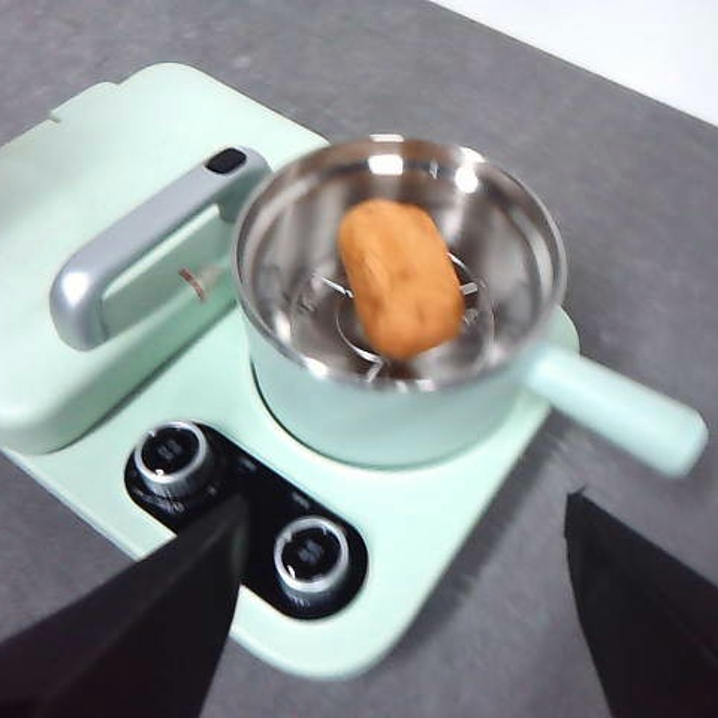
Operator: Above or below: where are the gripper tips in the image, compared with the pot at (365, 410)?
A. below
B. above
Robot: A.
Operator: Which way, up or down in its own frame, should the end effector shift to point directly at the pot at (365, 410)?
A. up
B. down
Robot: B.
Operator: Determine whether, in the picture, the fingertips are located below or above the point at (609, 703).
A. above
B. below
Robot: A.
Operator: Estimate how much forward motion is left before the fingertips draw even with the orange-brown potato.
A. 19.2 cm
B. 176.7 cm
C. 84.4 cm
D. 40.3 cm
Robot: A.
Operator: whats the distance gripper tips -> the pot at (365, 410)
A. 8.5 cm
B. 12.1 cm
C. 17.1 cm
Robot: C.
